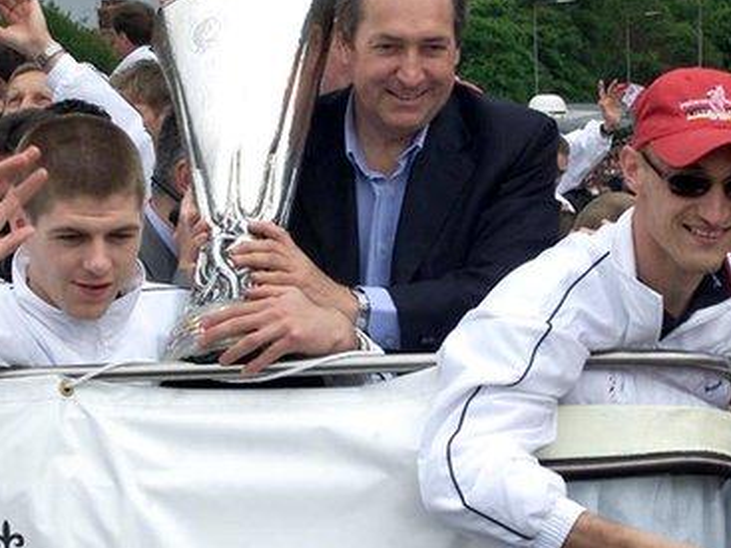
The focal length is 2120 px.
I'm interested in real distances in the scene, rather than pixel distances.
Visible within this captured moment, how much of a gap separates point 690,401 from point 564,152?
14.9 ft

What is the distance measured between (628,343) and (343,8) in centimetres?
110

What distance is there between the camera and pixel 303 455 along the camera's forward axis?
3.52 m

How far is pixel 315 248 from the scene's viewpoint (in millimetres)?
4355

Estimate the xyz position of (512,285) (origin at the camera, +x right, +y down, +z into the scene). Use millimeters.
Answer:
(246, 20, 3542)

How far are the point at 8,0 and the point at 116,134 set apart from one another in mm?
1674

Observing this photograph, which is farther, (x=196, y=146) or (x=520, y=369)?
(x=196, y=146)

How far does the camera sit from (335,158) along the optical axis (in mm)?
4361

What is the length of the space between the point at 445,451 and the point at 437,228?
38.7 inches

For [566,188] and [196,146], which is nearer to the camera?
[196,146]

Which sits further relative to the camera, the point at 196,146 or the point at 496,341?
the point at 196,146

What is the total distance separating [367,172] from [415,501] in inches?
39.7

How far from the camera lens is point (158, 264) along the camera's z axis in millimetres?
5536

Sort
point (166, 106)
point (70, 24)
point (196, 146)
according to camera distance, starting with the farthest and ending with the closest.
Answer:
point (70, 24)
point (166, 106)
point (196, 146)

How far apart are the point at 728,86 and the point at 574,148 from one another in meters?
5.45

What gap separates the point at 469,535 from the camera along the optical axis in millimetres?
3425

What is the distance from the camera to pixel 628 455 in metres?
3.47

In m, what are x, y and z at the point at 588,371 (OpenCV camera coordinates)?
(0.38, 0.16, 3.56)

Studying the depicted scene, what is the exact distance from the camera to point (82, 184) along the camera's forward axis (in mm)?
3799

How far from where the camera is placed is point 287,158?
13.5 ft

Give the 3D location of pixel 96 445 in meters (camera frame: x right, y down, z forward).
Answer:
(-0.45, 0.29, 3.56)

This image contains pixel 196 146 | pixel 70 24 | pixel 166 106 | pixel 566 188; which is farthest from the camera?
pixel 70 24

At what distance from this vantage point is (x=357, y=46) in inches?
168
